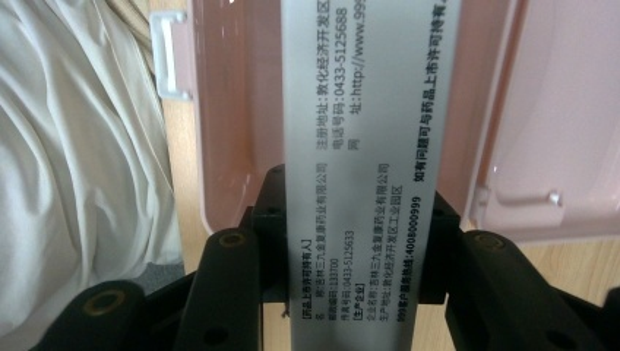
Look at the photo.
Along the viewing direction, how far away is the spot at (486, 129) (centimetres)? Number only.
30.2

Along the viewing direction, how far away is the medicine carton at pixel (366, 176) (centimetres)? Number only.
6.6

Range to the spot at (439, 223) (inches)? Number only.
3.0

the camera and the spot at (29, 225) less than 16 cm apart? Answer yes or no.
No.

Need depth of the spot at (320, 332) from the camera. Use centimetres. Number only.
8.1

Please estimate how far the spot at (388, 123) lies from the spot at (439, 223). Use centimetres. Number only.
3.0

